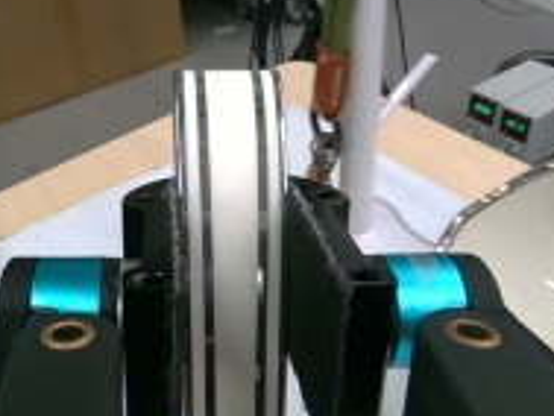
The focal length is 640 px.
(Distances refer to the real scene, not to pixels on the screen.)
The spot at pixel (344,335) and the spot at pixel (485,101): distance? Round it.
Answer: 59 inches.
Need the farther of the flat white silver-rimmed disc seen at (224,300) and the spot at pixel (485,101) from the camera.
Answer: The spot at pixel (485,101).
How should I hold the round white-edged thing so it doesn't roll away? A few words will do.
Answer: Grip both flat sides firmly.
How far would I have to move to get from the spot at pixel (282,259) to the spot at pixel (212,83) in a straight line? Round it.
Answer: 1 inch.
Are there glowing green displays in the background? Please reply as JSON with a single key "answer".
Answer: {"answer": "yes"}
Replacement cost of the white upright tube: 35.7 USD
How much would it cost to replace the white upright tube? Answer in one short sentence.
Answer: Replacing it would cost 35.7 USD.
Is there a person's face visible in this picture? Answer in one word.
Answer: No
